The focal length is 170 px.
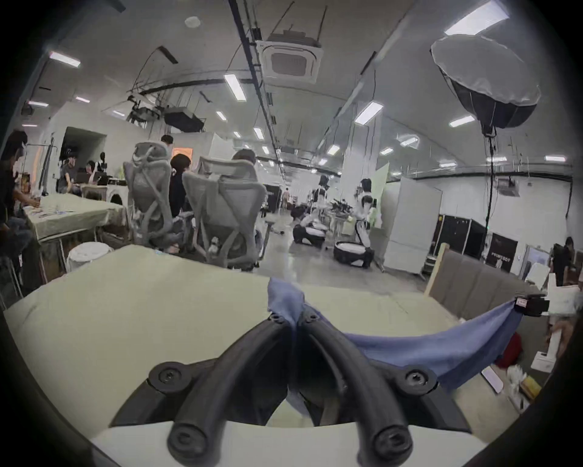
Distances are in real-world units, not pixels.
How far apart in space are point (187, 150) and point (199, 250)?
20.518 feet

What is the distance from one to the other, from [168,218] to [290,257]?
190.2 cm

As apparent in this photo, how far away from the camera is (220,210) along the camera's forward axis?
0.90 metres

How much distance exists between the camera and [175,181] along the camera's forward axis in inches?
47.03

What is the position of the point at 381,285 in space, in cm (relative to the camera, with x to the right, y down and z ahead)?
(129.7, 75.2, 224.2)

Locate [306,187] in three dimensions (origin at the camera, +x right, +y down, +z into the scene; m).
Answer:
(0.575, -1.854, 6.767)

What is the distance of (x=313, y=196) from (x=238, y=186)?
9.626ft

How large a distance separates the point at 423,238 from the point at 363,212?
4.597 ft

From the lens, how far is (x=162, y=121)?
4.56 m

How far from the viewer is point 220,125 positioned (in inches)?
228.68

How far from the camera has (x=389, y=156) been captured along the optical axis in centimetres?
560.9

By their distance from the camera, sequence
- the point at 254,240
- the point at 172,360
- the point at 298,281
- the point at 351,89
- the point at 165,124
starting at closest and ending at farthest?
the point at 172,360 < the point at 254,240 < the point at 298,281 < the point at 351,89 < the point at 165,124

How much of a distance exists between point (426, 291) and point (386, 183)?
3.08m

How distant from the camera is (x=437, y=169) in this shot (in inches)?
210.12

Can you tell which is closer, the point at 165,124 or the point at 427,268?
the point at 427,268

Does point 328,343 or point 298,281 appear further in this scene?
point 298,281

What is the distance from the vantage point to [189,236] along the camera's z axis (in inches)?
51.99

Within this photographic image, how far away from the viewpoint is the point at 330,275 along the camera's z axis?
7.627 feet

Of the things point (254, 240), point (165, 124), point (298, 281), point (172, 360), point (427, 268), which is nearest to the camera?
point (172, 360)

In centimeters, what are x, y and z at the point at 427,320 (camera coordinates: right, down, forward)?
(66.7, 42.6, 61.0)

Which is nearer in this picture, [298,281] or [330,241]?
[298,281]

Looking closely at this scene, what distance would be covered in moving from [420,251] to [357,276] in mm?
1530

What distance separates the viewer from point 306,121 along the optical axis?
19.617 ft
